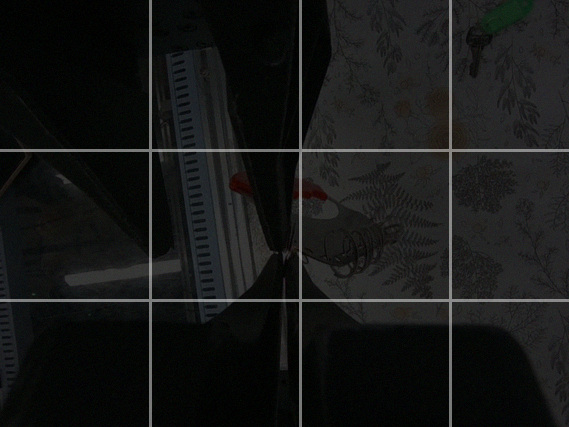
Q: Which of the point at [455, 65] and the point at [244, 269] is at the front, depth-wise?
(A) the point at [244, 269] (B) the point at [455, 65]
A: B
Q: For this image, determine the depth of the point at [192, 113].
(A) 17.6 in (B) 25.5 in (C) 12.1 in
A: A
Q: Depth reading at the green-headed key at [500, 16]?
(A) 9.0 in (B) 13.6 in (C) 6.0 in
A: B
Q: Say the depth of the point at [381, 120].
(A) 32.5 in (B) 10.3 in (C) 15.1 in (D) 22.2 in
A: C
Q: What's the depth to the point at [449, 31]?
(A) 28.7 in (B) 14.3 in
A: B
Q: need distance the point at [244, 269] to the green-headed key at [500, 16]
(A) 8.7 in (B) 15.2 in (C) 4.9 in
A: B
